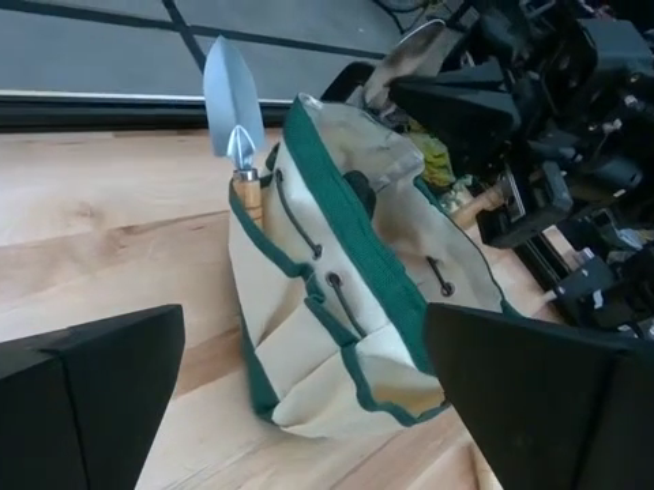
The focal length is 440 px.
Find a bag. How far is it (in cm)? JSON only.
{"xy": [341, 272], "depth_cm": 24.3}
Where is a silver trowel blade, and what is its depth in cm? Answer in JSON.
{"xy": [229, 83], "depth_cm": 26.3}
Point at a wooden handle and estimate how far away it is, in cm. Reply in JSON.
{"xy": [247, 188], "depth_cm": 26.8}
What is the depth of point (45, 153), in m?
0.333
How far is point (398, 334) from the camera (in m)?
0.224
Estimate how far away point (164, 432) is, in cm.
26.8
